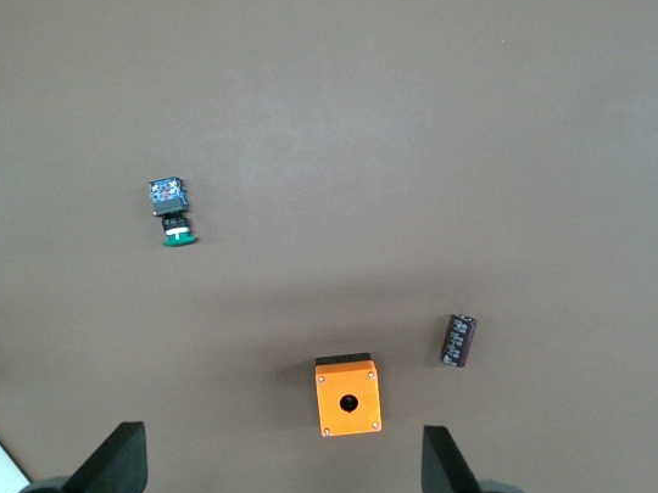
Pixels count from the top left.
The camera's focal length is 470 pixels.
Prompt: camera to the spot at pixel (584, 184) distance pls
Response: 23.4 inches

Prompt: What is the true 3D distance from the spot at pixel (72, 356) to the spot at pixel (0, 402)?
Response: 4.7 inches

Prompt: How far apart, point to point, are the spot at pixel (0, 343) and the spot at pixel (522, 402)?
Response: 27.0 inches

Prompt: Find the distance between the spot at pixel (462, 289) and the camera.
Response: 23.7 inches

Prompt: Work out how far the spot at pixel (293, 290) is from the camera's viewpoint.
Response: 23.4 inches

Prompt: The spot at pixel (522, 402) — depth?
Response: 24.4 inches

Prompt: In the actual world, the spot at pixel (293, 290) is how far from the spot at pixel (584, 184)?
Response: 15.2 inches

